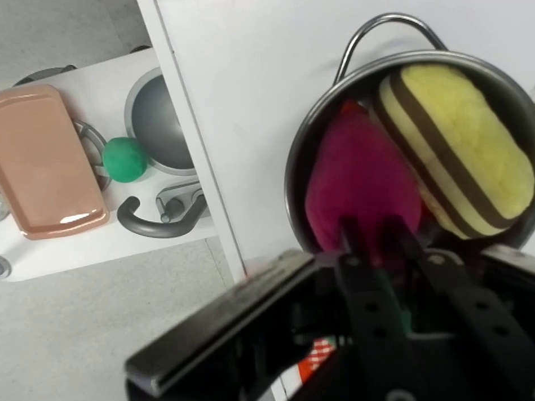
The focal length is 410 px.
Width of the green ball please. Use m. approximately 0.058m
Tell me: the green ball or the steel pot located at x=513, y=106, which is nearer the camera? the steel pot
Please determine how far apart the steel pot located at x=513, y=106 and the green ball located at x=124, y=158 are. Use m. approximately 0.541m
